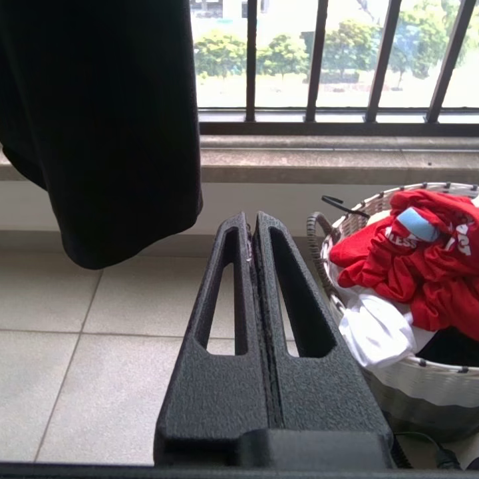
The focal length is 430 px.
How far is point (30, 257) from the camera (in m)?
1.104
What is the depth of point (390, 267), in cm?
54.1
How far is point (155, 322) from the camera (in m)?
0.946
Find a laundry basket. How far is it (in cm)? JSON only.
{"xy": [440, 400], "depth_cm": 54.2}
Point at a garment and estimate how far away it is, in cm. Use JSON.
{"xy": [440, 257], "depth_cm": 50.5}
